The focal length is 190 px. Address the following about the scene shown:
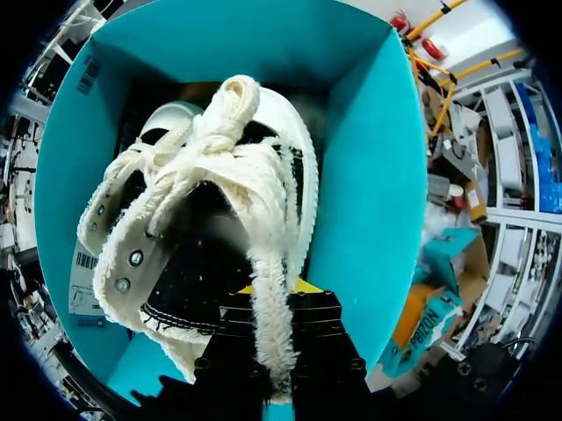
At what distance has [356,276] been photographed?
0.417ft

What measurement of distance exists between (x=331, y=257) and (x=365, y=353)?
3.64 inches

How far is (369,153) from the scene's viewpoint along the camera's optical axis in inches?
4.95

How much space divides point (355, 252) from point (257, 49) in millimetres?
206

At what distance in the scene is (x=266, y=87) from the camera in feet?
0.65

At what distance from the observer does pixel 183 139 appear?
0.14 meters

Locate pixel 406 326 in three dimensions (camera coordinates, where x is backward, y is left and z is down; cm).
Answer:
(-71.5, -70.2, 67.2)

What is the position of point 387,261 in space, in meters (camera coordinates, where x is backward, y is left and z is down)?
(-0.100, -0.066, 0.034)

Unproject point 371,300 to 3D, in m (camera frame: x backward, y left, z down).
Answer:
(-0.107, -0.061, 0.064)

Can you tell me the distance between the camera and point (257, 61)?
0.501ft

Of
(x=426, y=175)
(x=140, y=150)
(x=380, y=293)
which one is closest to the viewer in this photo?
(x=426, y=175)

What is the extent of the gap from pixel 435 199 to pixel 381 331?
1382mm

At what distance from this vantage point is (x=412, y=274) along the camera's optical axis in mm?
82

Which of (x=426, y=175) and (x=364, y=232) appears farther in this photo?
(x=364, y=232)

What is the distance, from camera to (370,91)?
12.1cm

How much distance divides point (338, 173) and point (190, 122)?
0.480 ft

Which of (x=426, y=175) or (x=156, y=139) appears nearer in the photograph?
(x=426, y=175)

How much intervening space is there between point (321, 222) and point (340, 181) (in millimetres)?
47

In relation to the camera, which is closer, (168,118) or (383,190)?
(383,190)

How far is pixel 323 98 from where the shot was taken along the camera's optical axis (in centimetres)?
20.2

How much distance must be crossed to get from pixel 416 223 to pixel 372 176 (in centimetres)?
5.1

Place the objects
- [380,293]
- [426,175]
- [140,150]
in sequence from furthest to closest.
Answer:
[140,150] > [380,293] > [426,175]

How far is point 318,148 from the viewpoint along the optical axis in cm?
20.2
